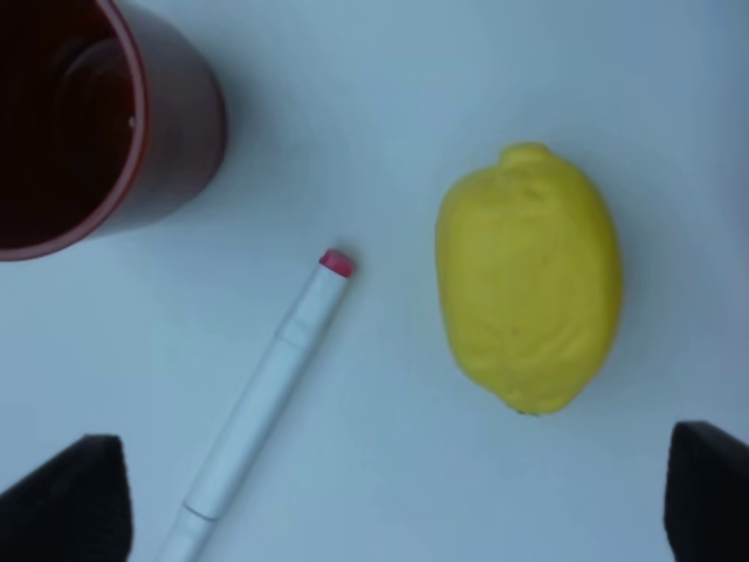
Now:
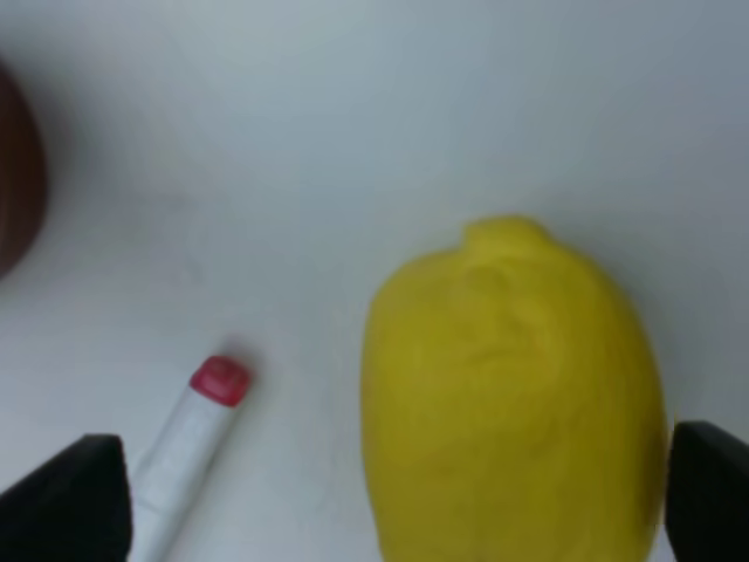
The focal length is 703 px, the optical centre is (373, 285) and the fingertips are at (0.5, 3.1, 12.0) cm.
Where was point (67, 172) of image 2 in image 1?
[240, 130]
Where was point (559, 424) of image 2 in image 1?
[558, 245]
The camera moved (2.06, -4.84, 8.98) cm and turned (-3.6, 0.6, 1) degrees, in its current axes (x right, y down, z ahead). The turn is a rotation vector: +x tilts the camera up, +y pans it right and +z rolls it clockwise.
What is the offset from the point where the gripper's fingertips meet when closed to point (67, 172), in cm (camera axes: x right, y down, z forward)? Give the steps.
Same point in image 1: (240, 130)
Lens distortion: small
Without the rotation = (240, 130) rotated by (3.6, -0.6, -1) degrees = (227, 85)
Shift in x = 227 - 67 = 160 px
Pixels from centre = 227 - 373 = -146 px
Depth = (focal length * move right - pixels from centre * move ahead) / shift = (703 * 2.06 - (-146) * 8.98) / 160 = (1448.18 - (-1311.08)) / 160 = 2759.26 / 160 = 17.2 cm
Right of the camera = (x - centre x) * depth / focal length = (67 - 373) * 17.2 / 703 = -7.5 cm
Down from the camera = (y - centre y) * depth / focal length = (172 - 285) * 17.2 / 703 = -2.8 cm
From the fingertips = (right, down, depth) - fingertips = (-7.5, -2.8, 17.2) - (0.5, 3.1, 12.0) = (-8.0, -5.9, 5.2) cm
Is that point where the fingertips would close? no
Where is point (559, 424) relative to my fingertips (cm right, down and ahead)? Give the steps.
Same point in image 1: (558, 245)
Lens distortion: small
Without the rotation = (558, 245) rotated by (3.6, -0.6, -1) degrees = (550, 197)
Shift in y = 197 - 424 = -227 px
Pixels from centre = 197 - 285 = -88 px
Depth = (focal length * move down - pixels from centre * move ahead) / shift = (703 * (-4.84) - (-88) * 8.98) / (-227) = (-3402.52 - (-790.24)) / (-227) = -2612.28 / (-227) = 11.5 cm
Right of the camera = (x - centre x) * depth / focal length = (559 - 373) * 11.5 / 703 = 3.0 cm
Down from the camera = (y - centre y) * depth / focal length = (424 - 285) * 11.5 / 703 = 2.3 cm
From the fingertips = (right, down, depth) - fingertips = (3.0, 2.3, 11.5) - (0.5, 3.1, 12.0) = (2.5, -0.8, -0.5) cm
Is that point where the fingertips would close? maybe
